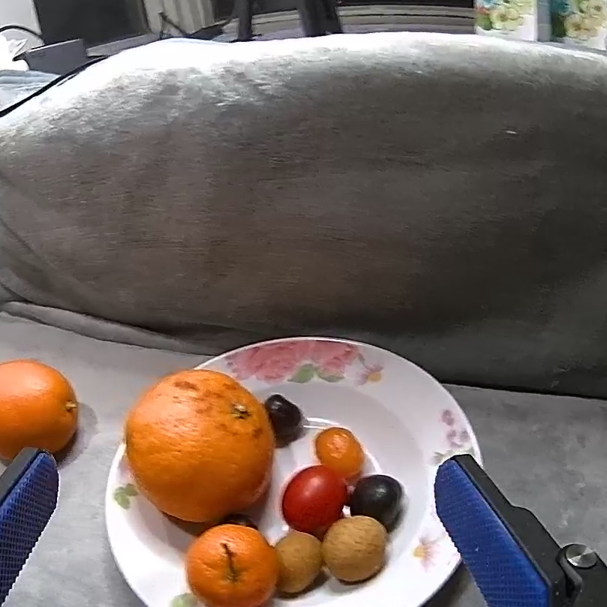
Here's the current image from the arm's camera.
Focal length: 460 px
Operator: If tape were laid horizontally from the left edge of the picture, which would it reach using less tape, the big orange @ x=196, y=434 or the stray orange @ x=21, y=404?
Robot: the stray orange
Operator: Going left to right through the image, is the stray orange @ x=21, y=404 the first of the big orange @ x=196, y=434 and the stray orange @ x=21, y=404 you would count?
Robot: yes
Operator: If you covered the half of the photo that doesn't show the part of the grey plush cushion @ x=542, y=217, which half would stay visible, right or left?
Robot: right
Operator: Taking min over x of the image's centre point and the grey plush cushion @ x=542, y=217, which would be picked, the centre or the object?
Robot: the centre
